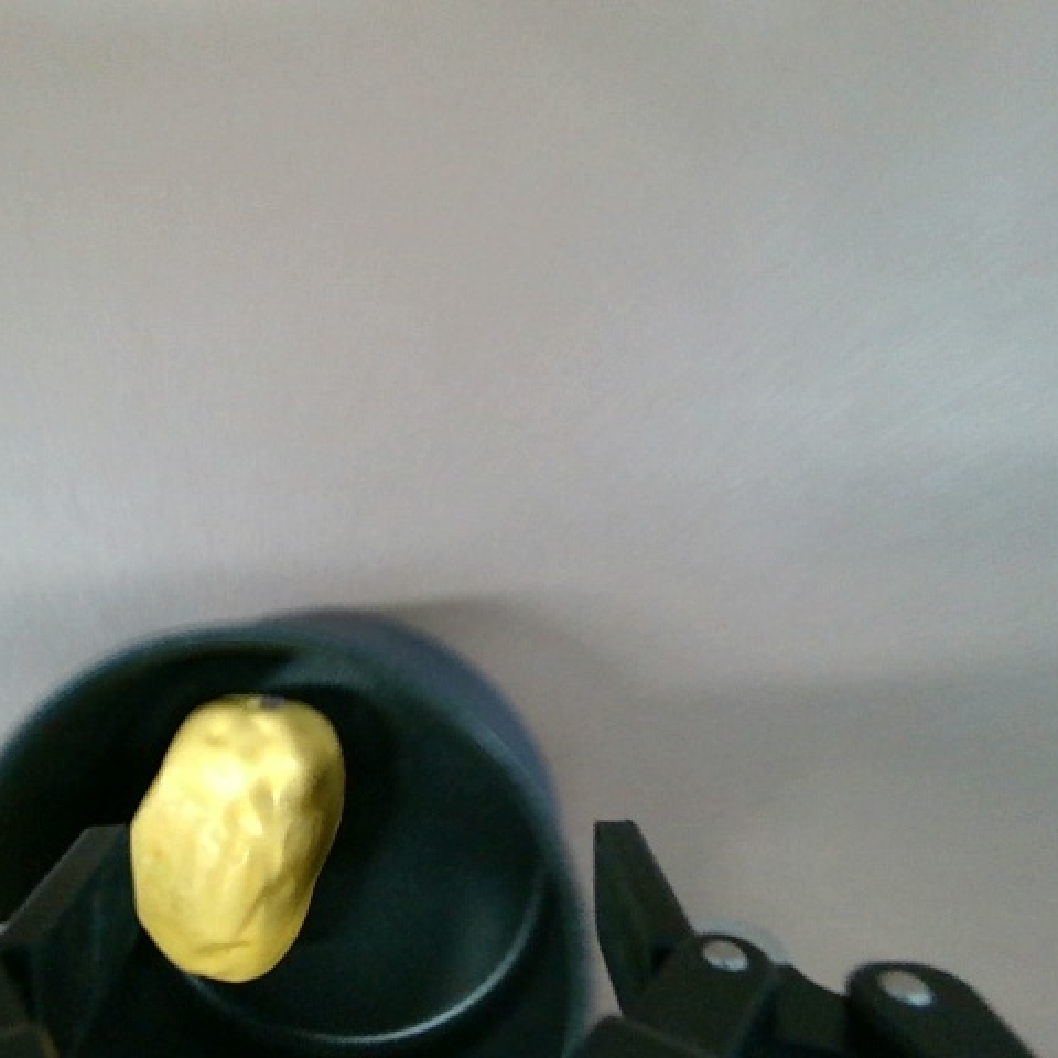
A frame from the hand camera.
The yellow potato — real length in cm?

7.7 cm

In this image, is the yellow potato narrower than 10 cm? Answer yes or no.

Yes

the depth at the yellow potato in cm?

23.0 cm

